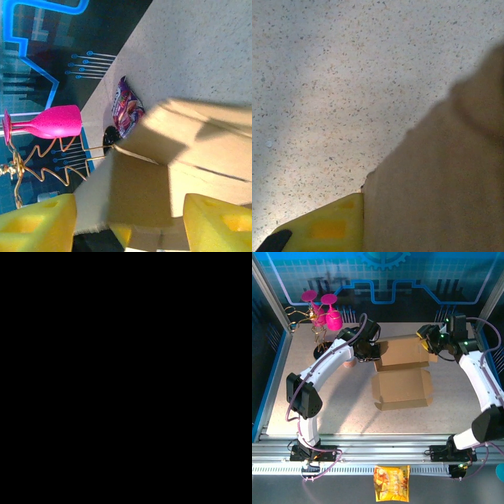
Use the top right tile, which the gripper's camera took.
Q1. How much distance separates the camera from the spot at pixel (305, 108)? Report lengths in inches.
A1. around 10.2in

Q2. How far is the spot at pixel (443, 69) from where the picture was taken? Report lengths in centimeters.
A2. around 31.4cm

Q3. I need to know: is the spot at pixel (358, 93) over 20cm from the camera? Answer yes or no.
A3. yes

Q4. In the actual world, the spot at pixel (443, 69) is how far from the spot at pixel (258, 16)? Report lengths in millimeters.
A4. around 234mm

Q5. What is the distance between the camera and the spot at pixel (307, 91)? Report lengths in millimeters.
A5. around 258mm

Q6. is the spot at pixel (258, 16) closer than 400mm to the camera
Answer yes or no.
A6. yes

